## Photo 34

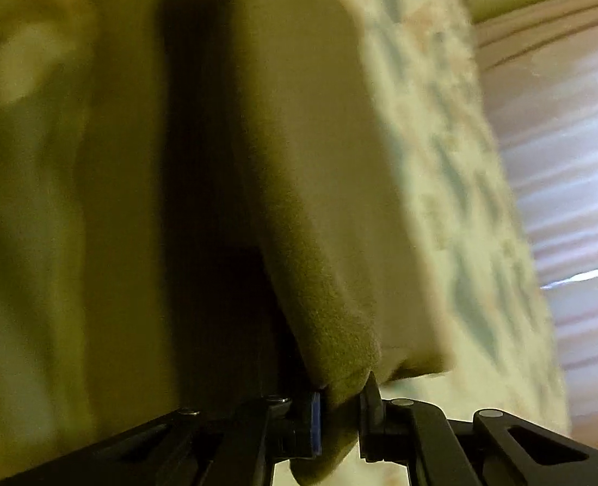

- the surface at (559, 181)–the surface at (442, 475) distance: 200.5 centimeters
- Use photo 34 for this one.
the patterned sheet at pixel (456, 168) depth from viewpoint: 73.4 centimeters
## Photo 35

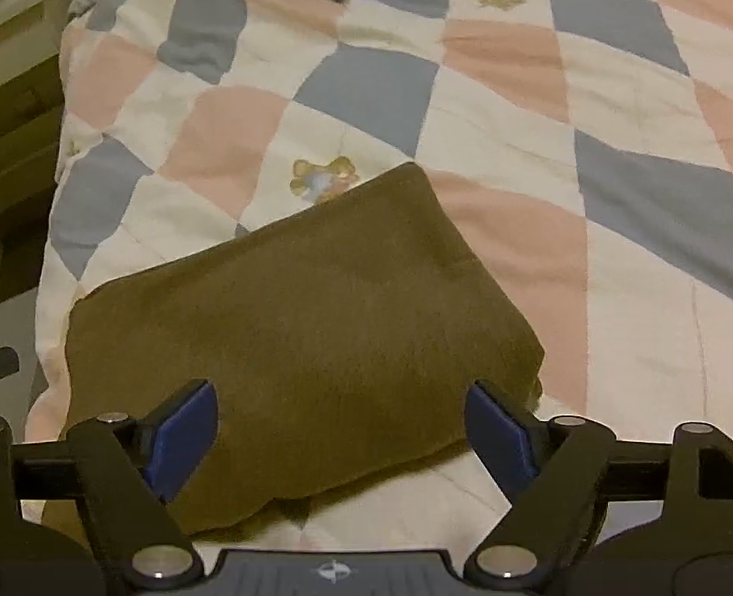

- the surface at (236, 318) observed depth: 29.7 centimeters
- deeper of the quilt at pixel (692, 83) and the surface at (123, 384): the quilt at pixel (692, 83)
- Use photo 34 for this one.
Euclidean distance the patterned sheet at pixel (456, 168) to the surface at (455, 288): 33.6 centimeters
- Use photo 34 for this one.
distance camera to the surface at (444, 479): 5.5 centimeters
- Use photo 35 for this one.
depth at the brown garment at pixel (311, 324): 27.5 centimeters
